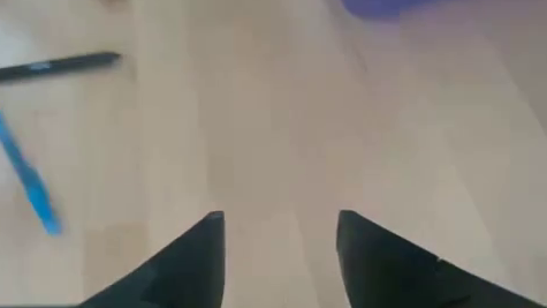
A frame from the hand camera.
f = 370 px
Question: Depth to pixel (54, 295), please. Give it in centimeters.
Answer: 22.5

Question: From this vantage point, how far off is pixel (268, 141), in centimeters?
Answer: 23.9

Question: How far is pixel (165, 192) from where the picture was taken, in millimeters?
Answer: 239

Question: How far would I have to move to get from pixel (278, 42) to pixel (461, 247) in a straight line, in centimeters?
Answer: 17.4

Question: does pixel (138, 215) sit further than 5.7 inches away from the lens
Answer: yes

